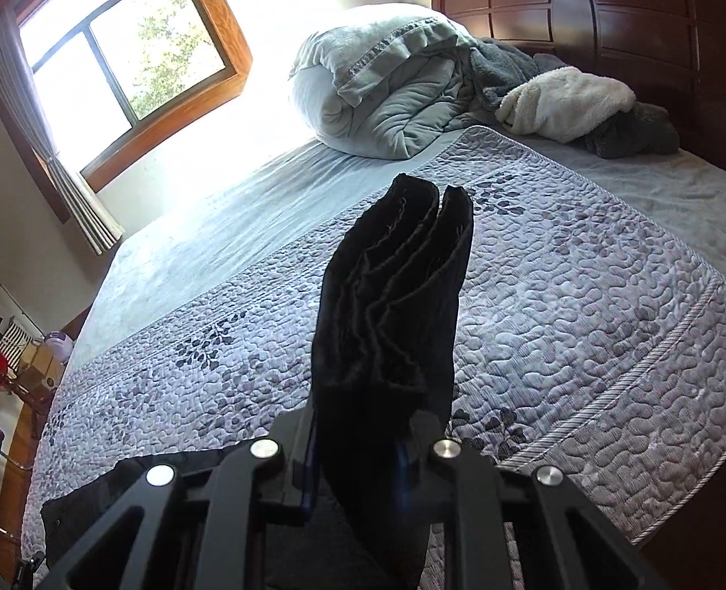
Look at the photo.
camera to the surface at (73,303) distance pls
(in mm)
Approx. 1969 millimeters
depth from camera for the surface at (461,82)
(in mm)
Approx. 866 millimeters
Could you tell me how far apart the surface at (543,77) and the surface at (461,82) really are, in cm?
Approx. 32.4 centimeters
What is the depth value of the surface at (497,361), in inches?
Approx. 14.5 inches
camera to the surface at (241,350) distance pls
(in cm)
Approx. 56.4 centimeters
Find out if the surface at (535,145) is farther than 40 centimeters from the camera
Yes
